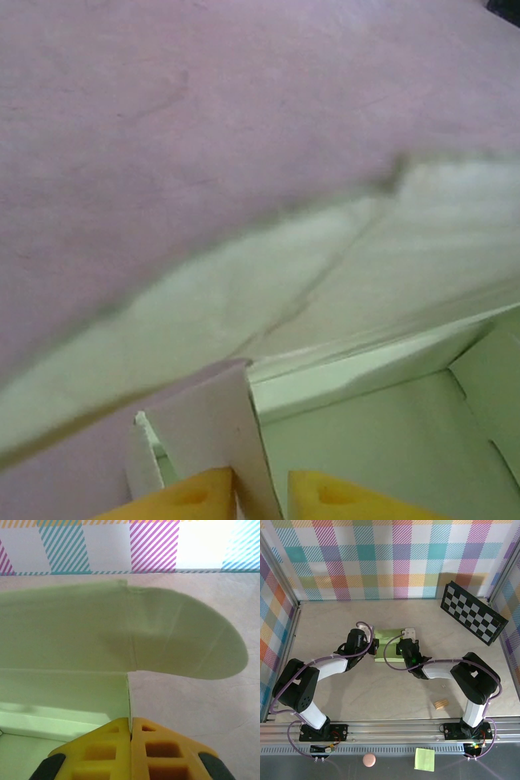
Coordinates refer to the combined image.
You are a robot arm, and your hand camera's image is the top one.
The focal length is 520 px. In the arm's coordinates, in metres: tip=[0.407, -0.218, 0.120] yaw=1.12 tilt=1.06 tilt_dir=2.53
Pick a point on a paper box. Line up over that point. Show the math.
Paper box: at (399, 447)
Going straight down, the gripper lands at: (262, 499)
Offset right in the image ≈ 0.081 m
Offset up in the image ≈ 0.044 m
Image right, in the arm's axes = (cos(yaw), sin(yaw)) = (cos(1.12), sin(1.12)) = (0.436, 0.900)
Image up, in the arm's axes = (-sin(yaw), cos(yaw)) = (-0.900, 0.436)
Move = offset right × image right + offset up × image up = 0.081 × (0.436, 0.900) + 0.044 × (-0.900, 0.436) = (-0.004, 0.092) m
New position = tip + move = (0.407, -0.218) + (-0.004, 0.092) = (0.403, -0.126) m
Distance to move = √((-0.004)² + 0.092²) = 0.092 m
Lined up already (within 0.02 m)? 0.092 ≥ 0.02, so no
